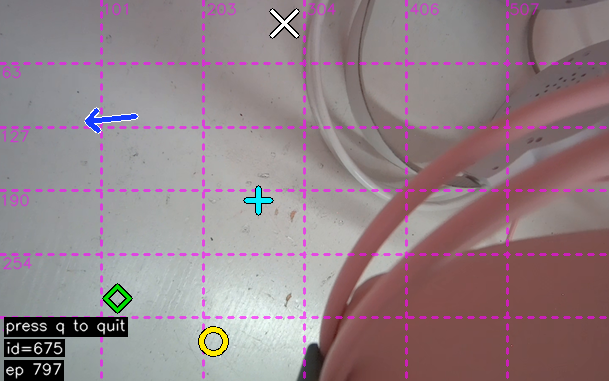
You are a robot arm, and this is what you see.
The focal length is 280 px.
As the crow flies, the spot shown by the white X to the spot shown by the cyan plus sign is 11.3 centimeters.
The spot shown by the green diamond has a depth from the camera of 19.8 centimeters.
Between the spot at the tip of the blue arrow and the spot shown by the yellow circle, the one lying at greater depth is the spot shown by the yellow circle.
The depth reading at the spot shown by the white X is 19.5 centimeters.
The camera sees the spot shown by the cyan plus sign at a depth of 20.8 centimeters.
